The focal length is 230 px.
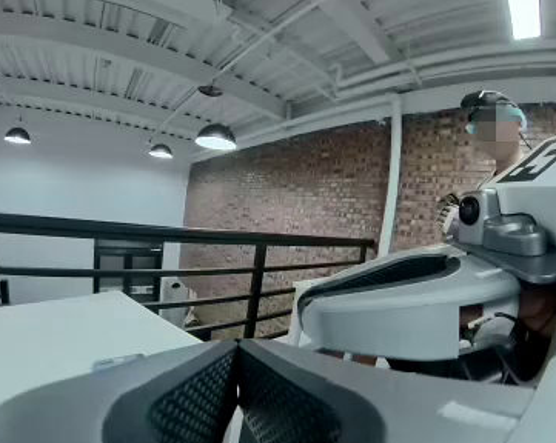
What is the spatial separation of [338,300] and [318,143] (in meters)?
3.63

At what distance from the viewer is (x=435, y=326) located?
0.08 meters

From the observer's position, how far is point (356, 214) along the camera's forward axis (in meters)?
2.95

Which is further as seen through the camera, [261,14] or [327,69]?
[327,69]

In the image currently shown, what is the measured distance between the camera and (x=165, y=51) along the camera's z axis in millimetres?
2328

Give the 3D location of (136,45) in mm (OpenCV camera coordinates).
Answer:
(-1585, -2144, 2063)

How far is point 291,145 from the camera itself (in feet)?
12.61

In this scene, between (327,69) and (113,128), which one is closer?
(327,69)

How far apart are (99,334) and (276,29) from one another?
7.501ft

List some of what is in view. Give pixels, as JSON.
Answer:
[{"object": "knife", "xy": [117, 360]}]

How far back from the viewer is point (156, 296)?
5.86 m

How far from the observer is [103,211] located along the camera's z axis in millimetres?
4674

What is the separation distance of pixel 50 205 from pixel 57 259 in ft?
4.13

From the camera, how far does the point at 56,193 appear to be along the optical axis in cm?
378.1

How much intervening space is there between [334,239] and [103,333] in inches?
76.56

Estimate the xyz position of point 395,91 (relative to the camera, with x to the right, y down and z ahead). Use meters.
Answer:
(1.455, -1.562, 2.559)

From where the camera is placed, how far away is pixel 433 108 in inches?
88.21

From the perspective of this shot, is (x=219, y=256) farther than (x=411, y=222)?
Yes
